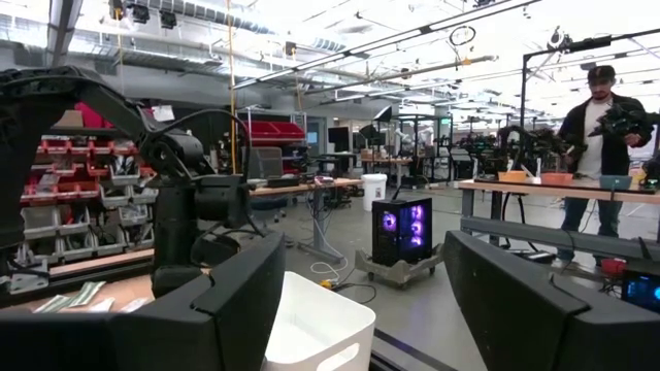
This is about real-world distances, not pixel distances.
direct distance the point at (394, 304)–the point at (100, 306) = 5.9 ft
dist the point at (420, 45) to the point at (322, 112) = 5.5 ft
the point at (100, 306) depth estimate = 2.0 ft
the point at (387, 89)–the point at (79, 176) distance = 14.0 ft
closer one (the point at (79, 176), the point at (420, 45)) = The point at (79, 176)
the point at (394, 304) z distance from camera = 6.9 ft
